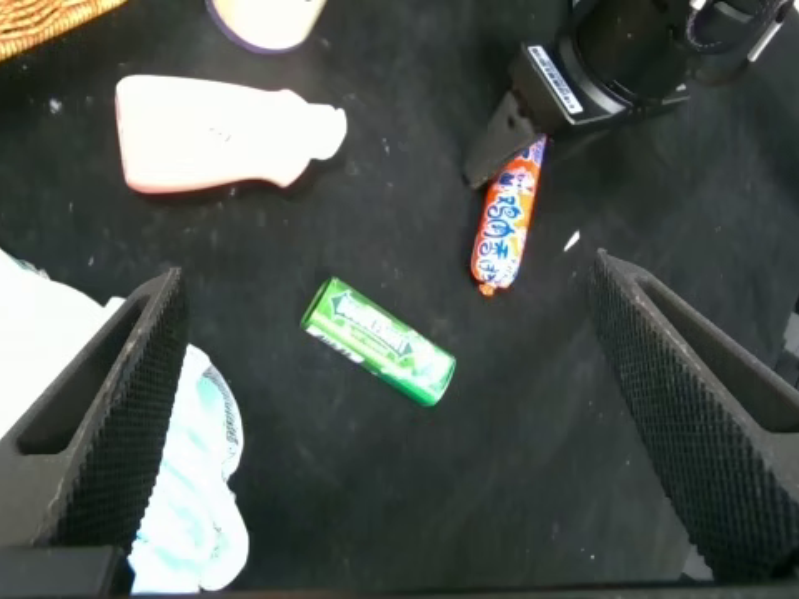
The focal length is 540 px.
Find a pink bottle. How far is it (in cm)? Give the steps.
Pixel: (212, 133)
Endpoints: (119, 133), (345, 133)
Size in pixels = 345 - 119 = 226 px
Physical size ≈ 11.5 cm
Depth = focal length × physical size / size in pixels = 540 × 11.5 / 226 = 27.5 cm
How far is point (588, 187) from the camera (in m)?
0.385
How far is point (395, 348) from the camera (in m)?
0.273
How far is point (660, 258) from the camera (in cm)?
39.8
